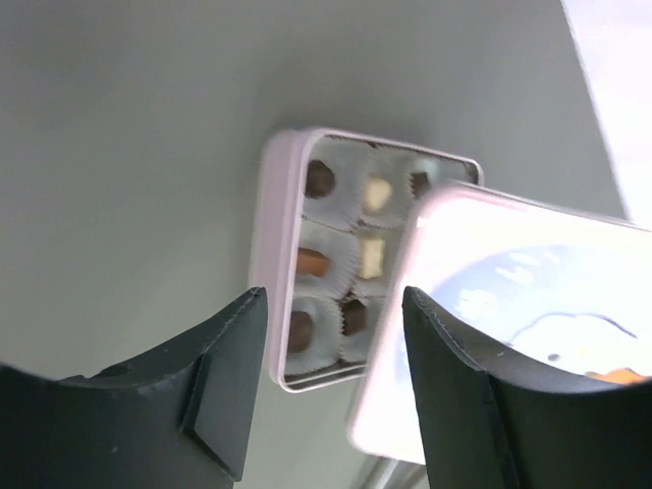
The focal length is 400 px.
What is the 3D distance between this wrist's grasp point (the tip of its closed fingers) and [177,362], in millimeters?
76

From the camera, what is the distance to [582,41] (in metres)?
0.479

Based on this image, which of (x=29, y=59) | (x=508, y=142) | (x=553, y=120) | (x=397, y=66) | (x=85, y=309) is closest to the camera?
(x=29, y=59)

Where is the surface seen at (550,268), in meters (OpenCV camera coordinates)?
(0.109, 0.012, 0.196)

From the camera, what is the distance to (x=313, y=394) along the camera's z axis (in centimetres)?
36.9

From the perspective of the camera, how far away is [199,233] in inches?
10.94

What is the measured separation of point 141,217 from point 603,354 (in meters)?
0.285

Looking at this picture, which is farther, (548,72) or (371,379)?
(548,72)

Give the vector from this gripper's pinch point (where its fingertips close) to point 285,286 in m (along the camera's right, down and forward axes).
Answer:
(-0.031, 0.009, 0.117)

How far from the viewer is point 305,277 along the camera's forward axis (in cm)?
32.8

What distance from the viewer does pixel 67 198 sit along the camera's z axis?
9.10 inches

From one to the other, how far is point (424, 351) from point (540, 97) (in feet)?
1.532

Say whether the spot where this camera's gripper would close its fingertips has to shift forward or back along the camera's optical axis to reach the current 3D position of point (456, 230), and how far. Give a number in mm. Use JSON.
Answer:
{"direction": "forward", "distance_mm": 41}

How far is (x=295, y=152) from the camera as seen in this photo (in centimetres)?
26.2

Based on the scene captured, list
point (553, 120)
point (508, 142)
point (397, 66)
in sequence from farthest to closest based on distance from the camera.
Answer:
point (553, 120) → point (508, 142) → point (397, 66)

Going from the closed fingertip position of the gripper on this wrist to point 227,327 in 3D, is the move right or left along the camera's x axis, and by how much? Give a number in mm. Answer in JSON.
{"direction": "left", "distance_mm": 28}

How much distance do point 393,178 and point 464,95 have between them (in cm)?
11.9

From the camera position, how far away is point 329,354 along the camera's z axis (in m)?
0.369

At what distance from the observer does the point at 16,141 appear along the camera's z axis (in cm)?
21.3

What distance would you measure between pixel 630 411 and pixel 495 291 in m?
0.173

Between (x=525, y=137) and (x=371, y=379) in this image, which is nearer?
(x=371, y=379)

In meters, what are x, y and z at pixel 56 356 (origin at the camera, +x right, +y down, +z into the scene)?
(-0.172, 0.069, 0.246)

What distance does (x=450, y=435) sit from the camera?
0.088 m

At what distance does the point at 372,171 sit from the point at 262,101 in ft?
0.380

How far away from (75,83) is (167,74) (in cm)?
5.1

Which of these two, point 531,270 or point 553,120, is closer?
point 531,270

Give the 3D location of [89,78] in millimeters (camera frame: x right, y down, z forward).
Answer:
(-138, -95, 224)
